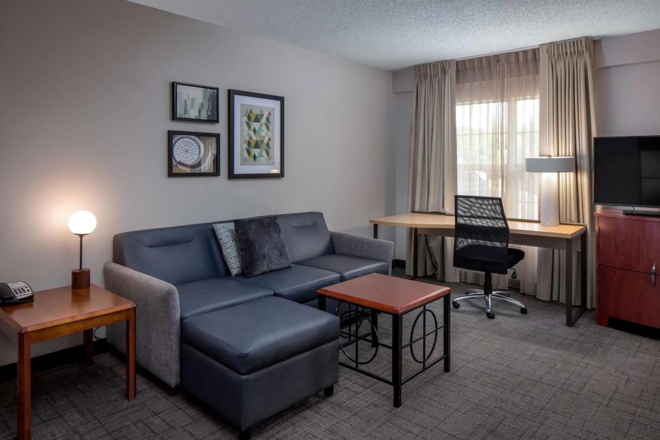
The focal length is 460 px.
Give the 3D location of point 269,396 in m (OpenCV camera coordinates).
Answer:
(-0.29, 0.85, 2.21)

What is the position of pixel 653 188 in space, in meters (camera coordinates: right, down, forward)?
(2.51, -0.25, 3.55)

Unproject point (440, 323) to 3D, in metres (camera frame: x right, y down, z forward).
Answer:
(0.91, 0.85, 3.77)

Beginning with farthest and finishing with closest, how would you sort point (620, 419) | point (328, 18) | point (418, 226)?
point (418, 226)
point (328, 18)
point (620, 419)

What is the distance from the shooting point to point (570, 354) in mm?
3129

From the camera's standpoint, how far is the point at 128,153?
3194 mm

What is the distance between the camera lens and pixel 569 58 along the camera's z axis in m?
4.10

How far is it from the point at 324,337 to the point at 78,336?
5.74 ft

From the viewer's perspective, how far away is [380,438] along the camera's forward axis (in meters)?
2.16

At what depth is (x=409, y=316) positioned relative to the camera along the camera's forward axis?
392 cm

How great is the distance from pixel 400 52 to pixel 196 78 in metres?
2.06

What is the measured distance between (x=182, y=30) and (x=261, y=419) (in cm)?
280

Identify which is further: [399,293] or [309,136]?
[309,136]

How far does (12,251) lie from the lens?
2.74 metres

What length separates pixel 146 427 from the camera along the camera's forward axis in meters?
2.24

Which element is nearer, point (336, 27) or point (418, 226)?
point (336, 27)

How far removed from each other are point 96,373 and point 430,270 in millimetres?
3596

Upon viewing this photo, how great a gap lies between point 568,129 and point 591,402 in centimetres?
257

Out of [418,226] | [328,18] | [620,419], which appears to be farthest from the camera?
[418,226]

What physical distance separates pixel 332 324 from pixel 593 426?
54.5 inches

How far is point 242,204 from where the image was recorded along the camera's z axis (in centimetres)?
396

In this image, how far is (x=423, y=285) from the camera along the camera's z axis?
2.86 m

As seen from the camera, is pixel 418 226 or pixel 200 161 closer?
pixel 200 161
